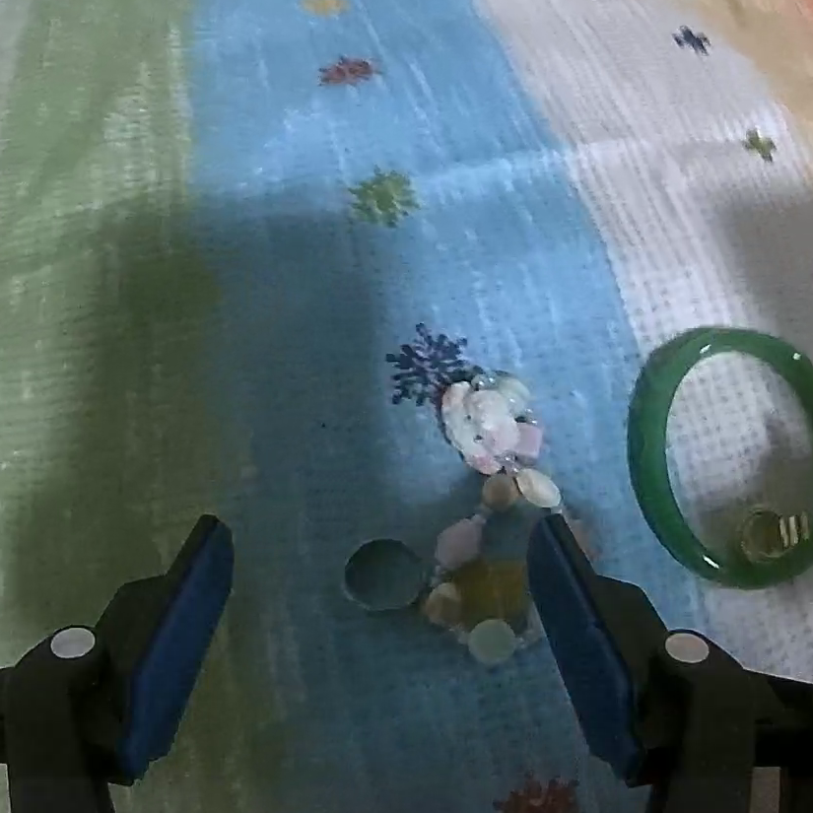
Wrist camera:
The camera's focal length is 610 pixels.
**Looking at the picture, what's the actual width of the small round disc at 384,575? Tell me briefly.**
The small round disc at 384,575 is roughly 1.9 centimetres across.

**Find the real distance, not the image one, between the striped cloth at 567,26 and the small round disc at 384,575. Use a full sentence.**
Measured point to point, the striped cloth at 567,26 and the small round disc at 384,575 are 21.3 centimetres apart.

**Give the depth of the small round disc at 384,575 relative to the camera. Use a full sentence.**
The camera is separated from the small round disc at 384,575 by 13.7 centimetres.

